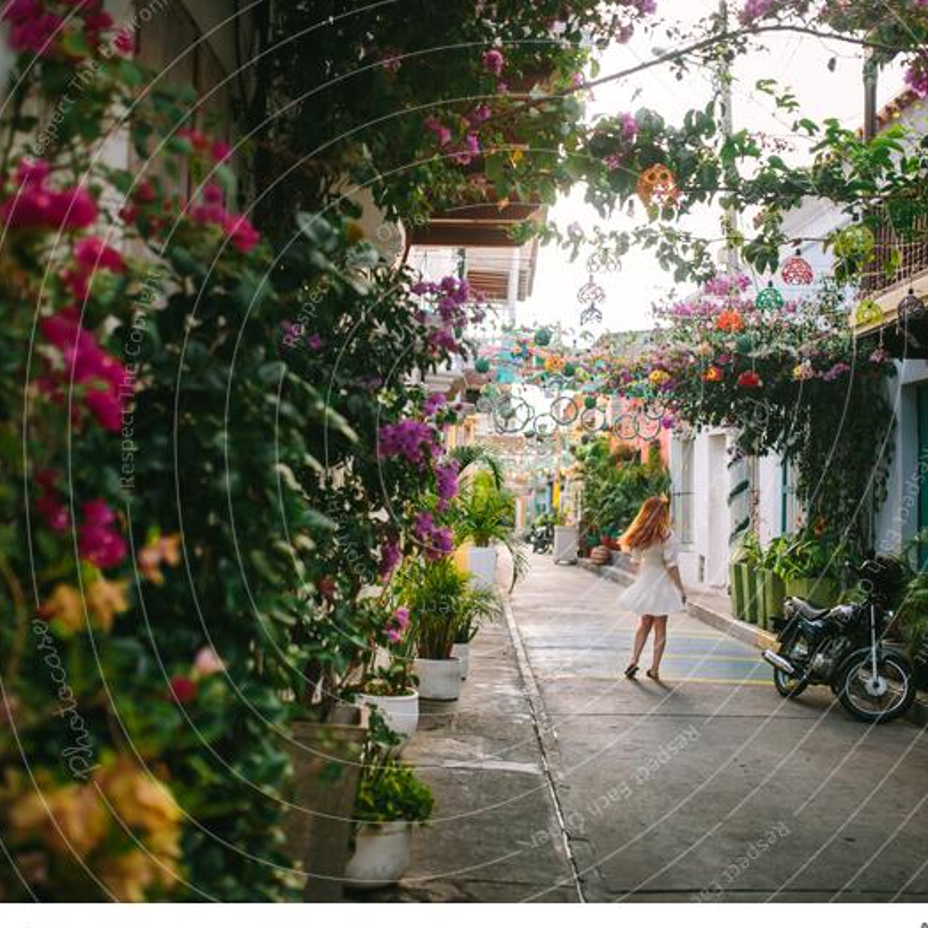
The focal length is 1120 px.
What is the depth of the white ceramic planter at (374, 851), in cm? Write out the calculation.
Edges: (347, 861), (409, 861)
Real span ≈ 22.2 cm
Span in the image = 409 - 347 = 62 px
Depth = focal length × real span / span in the image = 1120 × 22.2 / 62 = 401.0 cm
